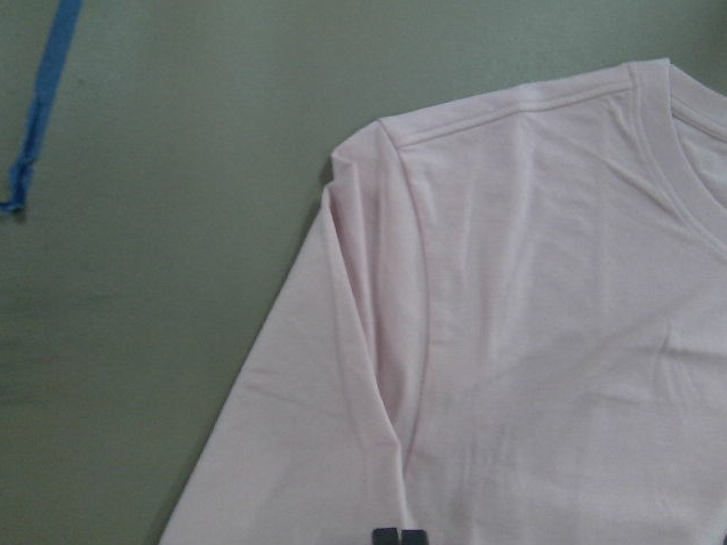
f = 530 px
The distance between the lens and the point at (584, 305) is 9 inches.
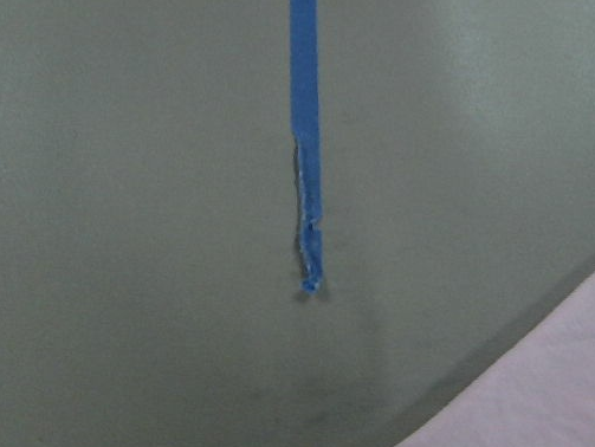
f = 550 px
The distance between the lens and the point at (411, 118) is 8 inches.
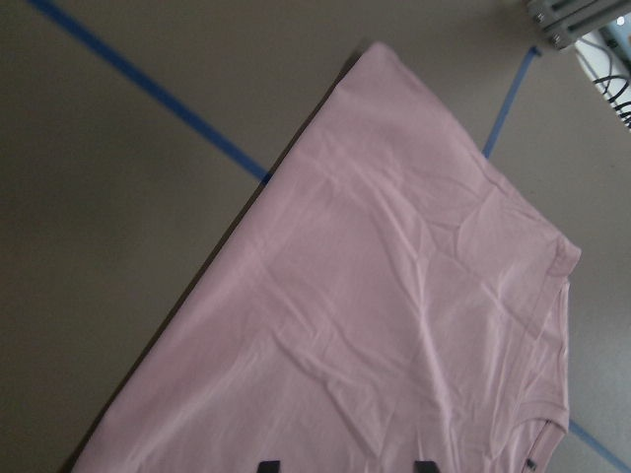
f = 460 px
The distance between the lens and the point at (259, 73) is 15 inches.
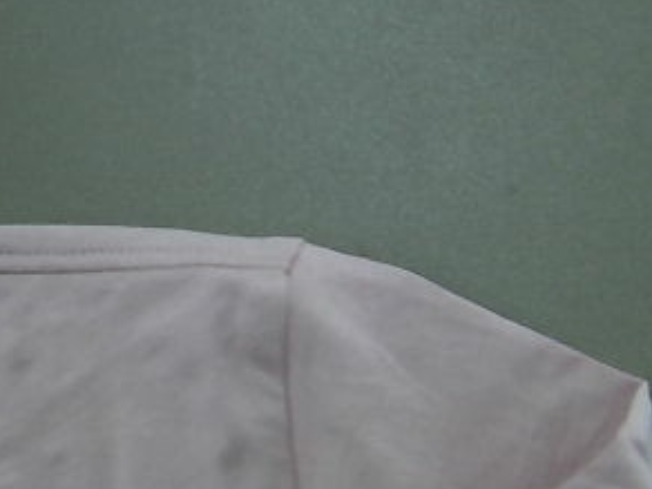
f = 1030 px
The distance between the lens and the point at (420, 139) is 9 inches.
